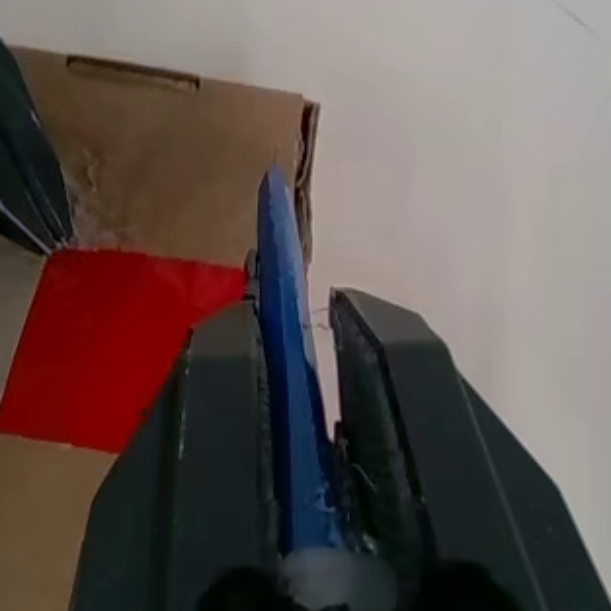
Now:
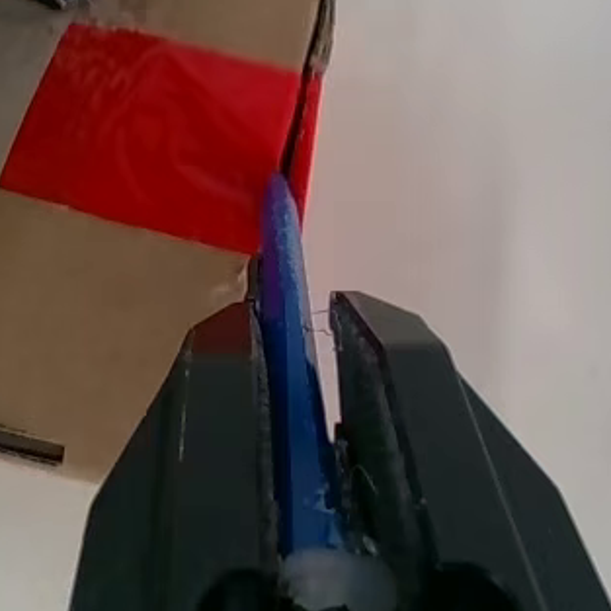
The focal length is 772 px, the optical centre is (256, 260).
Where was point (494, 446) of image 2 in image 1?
on the gripper
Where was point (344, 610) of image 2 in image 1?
on the gripper
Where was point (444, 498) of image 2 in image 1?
on the gripper
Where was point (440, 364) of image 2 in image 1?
on the gripper
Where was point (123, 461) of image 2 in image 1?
on the gripper
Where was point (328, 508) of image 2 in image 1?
on the gripper
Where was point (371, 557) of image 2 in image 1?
on the gripper
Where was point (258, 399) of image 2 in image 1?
on the gripper
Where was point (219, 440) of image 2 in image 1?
on the gripper
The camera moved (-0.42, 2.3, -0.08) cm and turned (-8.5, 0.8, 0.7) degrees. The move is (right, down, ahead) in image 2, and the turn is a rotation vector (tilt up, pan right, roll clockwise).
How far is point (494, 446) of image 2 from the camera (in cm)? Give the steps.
Same point in image 1: it moves with the camera, so can't triangulate
Depth by eye ≈ 6.6 cm
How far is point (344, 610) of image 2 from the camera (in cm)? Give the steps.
Same point in image 1: it moves with the camera, so can't triangulate
Depth by eye ≈ 6.0 cm
